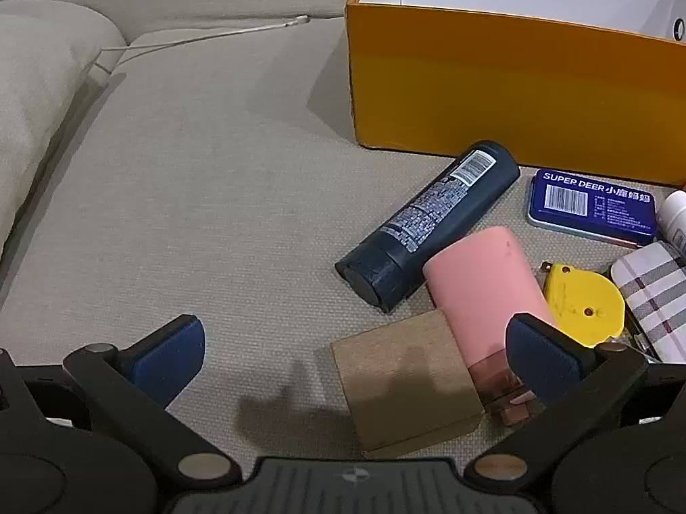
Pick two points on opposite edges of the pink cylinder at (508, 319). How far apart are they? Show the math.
Actual size ≈ 4.8 cm
Edge pixels: (457, 345), (545, 301)
Size in pixels = √((545 - 457)² + (345 - 301)²) = 98 px
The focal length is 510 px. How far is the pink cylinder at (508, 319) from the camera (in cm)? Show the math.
Depth = focal length × actual size / size in pixels = 510 × 4.8 / 98 = 25.0 cm
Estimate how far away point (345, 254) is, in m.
0.295
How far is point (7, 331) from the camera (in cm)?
29.6
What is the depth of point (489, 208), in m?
0.315
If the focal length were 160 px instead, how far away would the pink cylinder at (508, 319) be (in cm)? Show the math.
Depth = focal length × actual size / size in pixels = 160 × 4.8 / 98 = 7.8 cm
